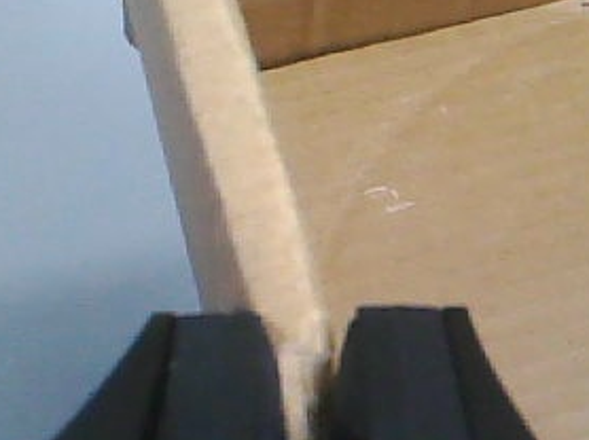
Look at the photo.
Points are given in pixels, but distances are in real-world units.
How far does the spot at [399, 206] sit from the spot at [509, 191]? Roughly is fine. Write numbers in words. four centimetres
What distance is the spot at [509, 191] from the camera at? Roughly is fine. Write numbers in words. thirty-three centimetres
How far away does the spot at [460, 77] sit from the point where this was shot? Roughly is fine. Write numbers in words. thirty-five centimetres
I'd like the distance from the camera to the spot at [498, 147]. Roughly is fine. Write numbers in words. thirty-four centimetres
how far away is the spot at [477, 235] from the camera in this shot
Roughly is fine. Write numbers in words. thirty-two centimetres
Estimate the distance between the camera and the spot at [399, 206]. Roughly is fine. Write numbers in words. thirty-three centimetres
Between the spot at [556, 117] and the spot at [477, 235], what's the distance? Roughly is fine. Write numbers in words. five centimetres
